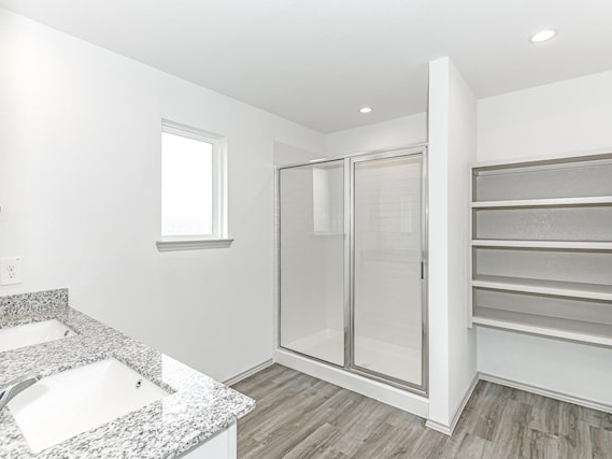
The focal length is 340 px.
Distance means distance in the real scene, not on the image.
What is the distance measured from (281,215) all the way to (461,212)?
5.13 feet

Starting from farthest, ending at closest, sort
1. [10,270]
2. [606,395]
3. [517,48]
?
1. [606,395]
2. [517,48]
3. [10,270]

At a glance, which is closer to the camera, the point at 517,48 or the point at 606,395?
the point at 517,48

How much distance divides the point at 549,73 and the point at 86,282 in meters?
3.38

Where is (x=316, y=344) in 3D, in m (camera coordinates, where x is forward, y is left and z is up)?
(3.25, -0.10, -1.10)

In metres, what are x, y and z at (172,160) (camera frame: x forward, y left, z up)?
(2.53, 1.01, 0.52)

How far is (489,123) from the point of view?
292 cm

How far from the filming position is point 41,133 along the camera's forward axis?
5.85ft

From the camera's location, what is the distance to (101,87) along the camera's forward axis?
203 cm

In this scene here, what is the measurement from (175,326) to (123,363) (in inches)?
52.9

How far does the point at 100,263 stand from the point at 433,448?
7.51 feet

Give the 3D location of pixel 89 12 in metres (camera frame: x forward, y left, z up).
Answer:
(1.71, 1.11, 1.11)

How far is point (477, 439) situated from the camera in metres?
2.15

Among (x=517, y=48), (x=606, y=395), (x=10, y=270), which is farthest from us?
(x=606, y=395)

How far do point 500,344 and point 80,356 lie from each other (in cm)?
305

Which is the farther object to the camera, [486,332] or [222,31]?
[486,332]

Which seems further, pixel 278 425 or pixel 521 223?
pixel 521 223

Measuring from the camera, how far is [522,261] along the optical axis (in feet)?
9.22

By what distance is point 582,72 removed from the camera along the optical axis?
248cm

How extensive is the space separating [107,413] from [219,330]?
167cm

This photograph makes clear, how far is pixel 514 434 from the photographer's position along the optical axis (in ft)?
7.23

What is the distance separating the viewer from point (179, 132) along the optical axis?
256cm

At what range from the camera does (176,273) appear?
8.02 ft
